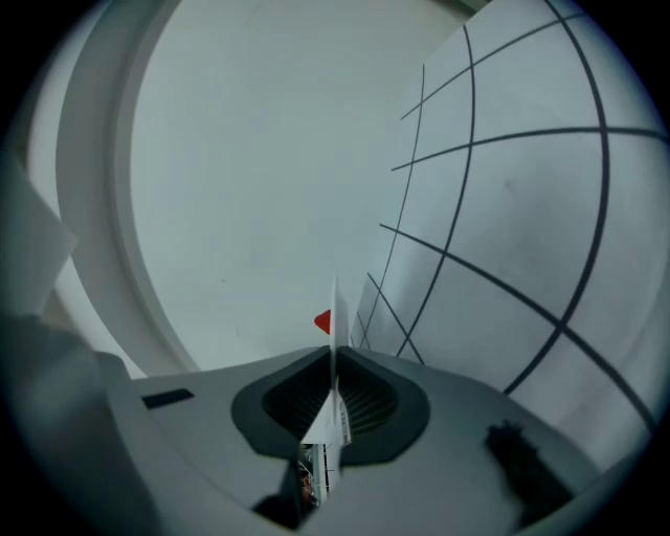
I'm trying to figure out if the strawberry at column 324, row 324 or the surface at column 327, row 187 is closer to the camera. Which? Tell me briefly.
Going with the strawberry at column 324, row 324.

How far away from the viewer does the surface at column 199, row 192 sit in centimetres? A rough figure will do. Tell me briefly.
23 cm from the camera.

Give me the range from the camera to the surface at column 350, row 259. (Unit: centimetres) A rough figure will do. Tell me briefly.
31 cm.

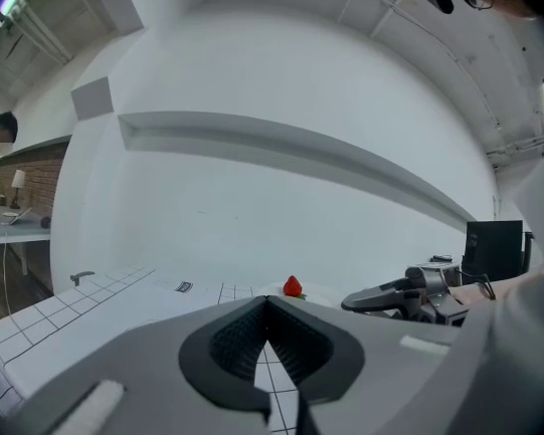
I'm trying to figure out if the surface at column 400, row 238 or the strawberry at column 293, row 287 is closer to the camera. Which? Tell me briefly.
Going with the strawberry at column 293, row 287.

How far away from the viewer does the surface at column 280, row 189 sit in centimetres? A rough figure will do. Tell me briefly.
74 cm from the camera.

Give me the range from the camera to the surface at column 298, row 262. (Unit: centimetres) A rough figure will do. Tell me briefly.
73 cm.

